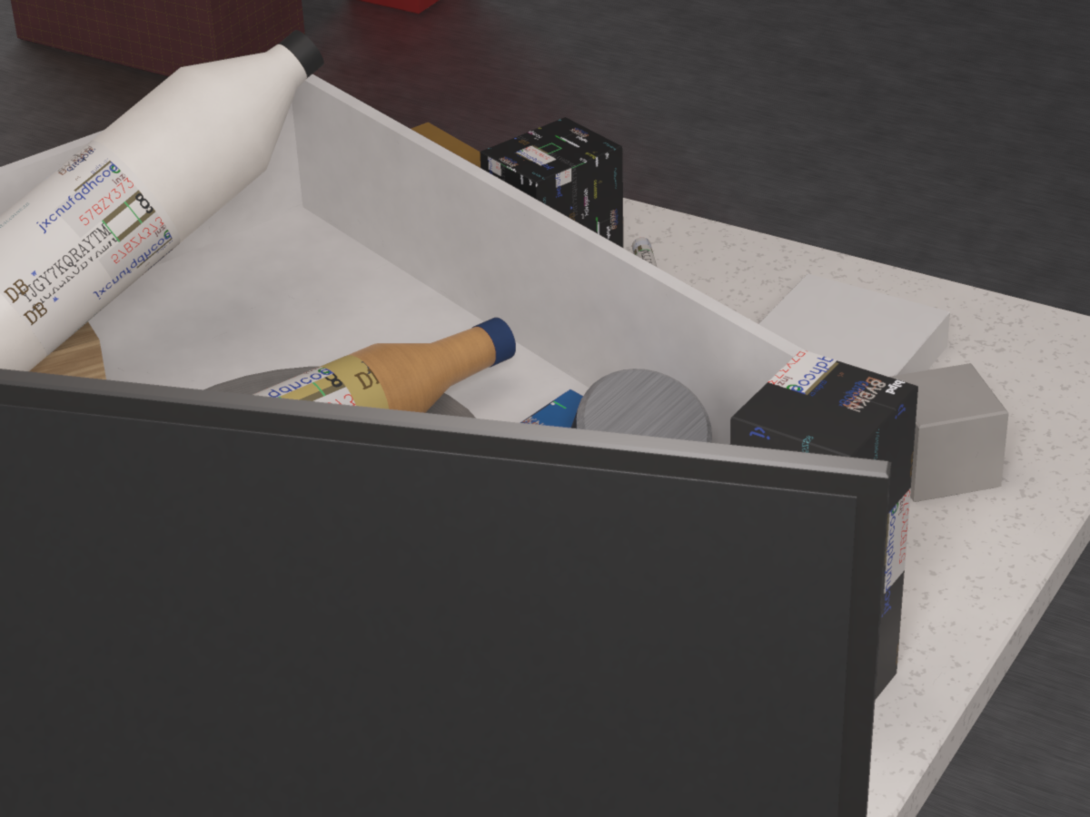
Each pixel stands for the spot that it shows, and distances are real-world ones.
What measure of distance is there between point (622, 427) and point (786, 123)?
6.746ft

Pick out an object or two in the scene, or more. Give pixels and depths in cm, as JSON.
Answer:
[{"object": "block", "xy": [956, 433], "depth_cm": 138.0}]

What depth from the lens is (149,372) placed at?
1.552 metres

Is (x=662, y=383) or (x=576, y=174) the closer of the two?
(x=662, y=383)

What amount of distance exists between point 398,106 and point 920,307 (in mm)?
1987

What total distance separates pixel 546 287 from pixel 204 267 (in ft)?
0.993

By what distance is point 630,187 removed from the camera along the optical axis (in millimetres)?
3188

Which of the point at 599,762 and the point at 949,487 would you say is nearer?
the point at 599,762

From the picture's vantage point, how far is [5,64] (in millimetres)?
3596

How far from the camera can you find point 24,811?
2.686 ft

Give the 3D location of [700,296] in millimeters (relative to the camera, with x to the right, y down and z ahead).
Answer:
(97, -70, 1389)

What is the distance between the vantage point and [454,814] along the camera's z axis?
76.9 cm

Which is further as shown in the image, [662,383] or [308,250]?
[308,250]

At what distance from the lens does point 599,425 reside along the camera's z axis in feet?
4.432

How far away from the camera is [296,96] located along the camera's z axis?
5.522ft

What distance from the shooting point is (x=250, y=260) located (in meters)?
1.676

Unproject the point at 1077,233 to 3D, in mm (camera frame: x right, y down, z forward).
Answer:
(728, -239, 3038)

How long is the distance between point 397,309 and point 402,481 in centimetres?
92.8
